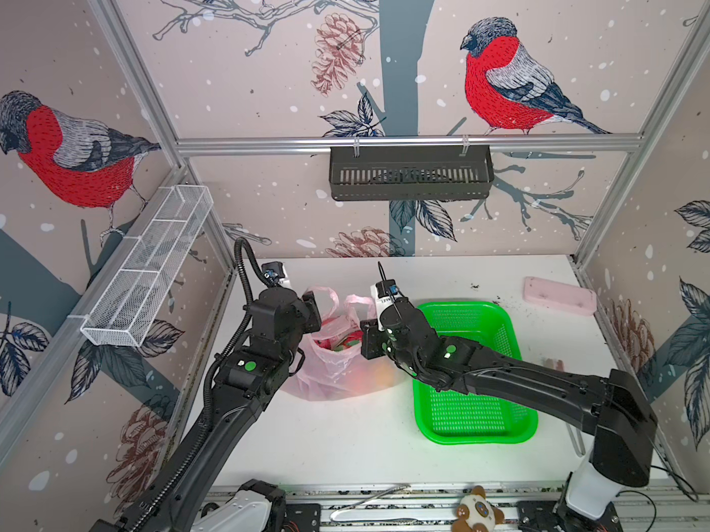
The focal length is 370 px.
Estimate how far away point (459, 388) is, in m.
0.575
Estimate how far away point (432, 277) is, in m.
1.201
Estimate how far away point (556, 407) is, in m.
0.488
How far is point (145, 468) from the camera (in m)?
0.843
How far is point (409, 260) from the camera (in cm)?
124.9
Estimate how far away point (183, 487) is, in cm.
41.5
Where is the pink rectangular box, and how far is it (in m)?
(568, 297), 1.108 m
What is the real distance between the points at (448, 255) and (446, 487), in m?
0.733
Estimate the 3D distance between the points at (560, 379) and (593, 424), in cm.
6.4
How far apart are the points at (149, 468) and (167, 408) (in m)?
0.140
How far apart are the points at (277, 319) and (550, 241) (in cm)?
102.2
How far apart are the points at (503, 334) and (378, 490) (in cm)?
48.9
